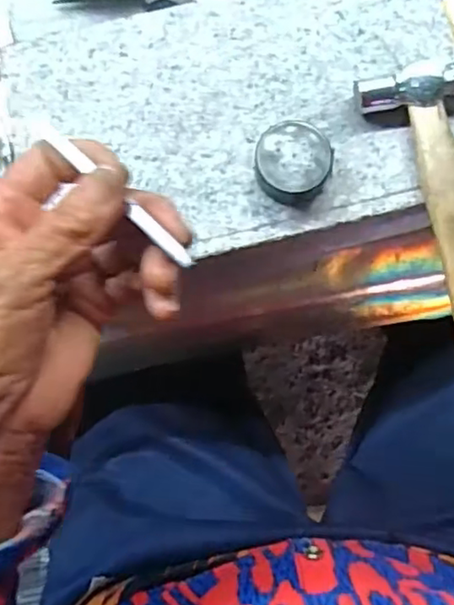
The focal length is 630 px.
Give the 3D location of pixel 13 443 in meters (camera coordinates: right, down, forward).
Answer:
(-0.076, 0.050, 0.233)

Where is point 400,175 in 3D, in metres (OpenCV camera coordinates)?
(0.092, -0.068, 0.326)

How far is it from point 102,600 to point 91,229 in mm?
282

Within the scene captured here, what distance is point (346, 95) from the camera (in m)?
0.333

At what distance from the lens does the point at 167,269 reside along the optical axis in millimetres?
231

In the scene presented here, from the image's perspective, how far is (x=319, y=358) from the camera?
940mm

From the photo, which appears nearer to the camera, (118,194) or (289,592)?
(118,194)

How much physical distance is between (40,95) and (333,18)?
0.541 ft

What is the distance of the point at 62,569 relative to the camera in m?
0.430

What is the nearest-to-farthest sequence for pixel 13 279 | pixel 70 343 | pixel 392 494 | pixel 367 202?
pixel 13 279, pixel 70 343, pixel 367 202, pixel 392 494

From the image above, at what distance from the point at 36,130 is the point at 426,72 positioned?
20.5cm

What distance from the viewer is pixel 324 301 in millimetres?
420

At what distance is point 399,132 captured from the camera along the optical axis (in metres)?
0.329

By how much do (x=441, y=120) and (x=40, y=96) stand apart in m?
0.212

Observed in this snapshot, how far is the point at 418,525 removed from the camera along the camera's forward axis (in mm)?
420

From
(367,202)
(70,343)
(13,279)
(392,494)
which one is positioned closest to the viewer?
(13,279)

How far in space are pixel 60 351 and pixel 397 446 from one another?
286 mm

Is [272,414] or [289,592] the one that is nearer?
[289,592]

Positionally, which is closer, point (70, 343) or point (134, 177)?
point (70, 343)

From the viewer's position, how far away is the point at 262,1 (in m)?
0.341

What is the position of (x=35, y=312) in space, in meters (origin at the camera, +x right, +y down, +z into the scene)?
(-0.065, 0.003, 0.219)

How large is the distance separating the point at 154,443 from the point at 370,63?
299 millimetres

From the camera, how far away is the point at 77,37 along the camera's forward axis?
0.342 metres
